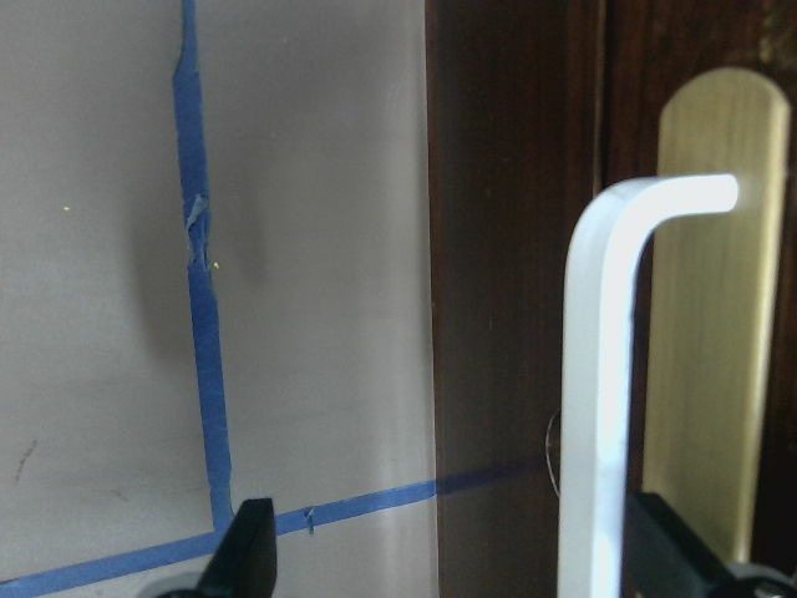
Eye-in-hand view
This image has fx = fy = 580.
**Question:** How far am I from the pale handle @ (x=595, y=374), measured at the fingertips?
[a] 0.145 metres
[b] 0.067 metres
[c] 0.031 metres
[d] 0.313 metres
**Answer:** [b]

